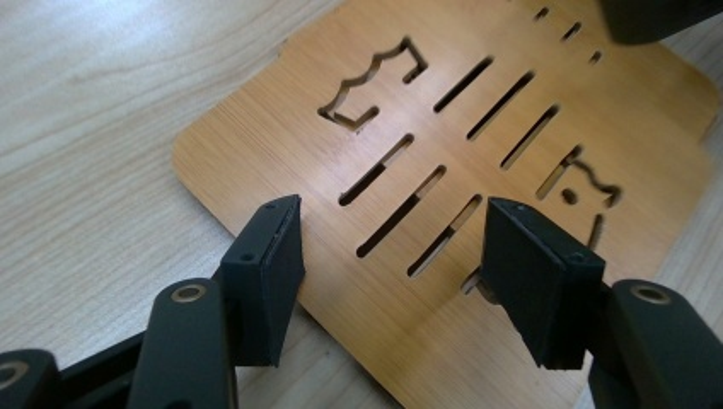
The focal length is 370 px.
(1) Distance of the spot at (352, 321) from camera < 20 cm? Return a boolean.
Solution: true
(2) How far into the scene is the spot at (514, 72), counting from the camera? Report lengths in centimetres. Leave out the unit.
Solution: 14.3
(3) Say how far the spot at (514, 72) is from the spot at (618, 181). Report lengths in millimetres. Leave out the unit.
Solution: 56
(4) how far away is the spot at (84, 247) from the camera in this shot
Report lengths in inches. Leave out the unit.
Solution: 4.3
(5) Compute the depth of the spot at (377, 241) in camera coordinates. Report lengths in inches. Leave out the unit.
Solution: 4.1
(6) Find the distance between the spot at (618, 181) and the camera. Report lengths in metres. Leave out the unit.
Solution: 0.135
